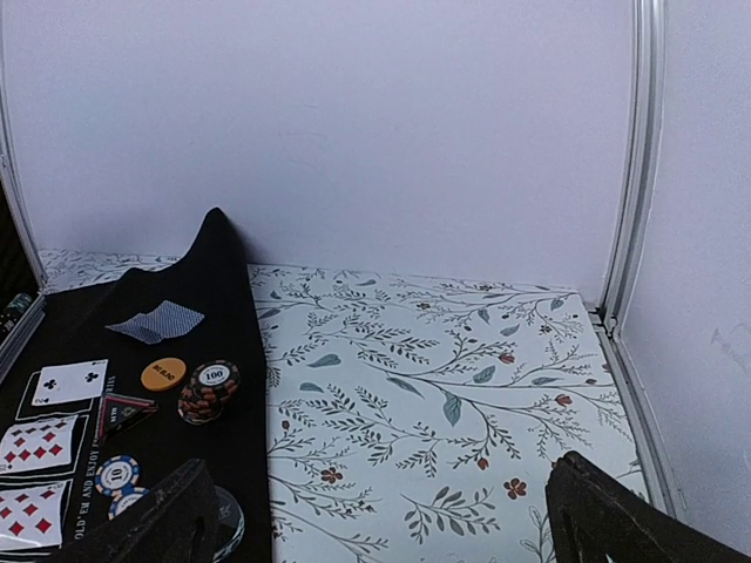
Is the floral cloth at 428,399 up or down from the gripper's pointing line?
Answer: Down.
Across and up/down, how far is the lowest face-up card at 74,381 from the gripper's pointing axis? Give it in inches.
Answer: 12.2in to the left and 5.6in down.
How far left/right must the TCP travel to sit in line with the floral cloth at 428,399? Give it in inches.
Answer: 1.7in to the right.
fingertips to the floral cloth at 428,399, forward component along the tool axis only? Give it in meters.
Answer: 0.186m.
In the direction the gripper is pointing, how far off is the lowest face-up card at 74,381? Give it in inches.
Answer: 7.2in.
